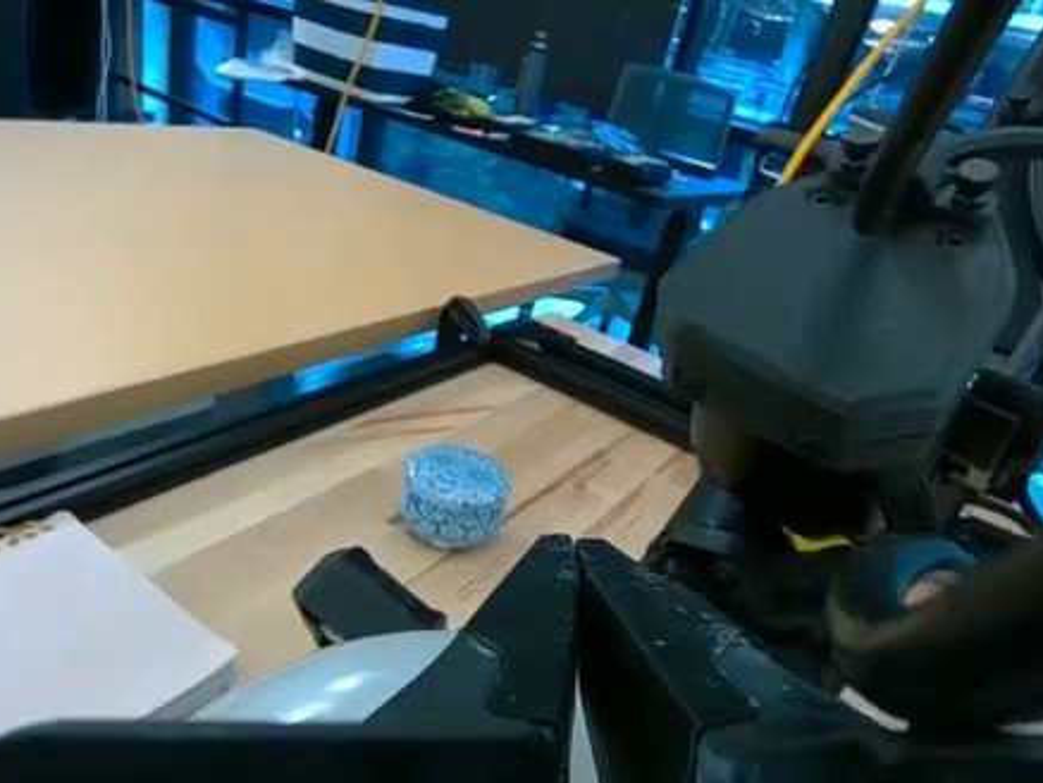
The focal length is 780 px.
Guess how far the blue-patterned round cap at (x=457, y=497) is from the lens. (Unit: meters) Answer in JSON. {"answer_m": 0.423}
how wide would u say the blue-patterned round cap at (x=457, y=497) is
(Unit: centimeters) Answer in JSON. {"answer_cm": 6.1}
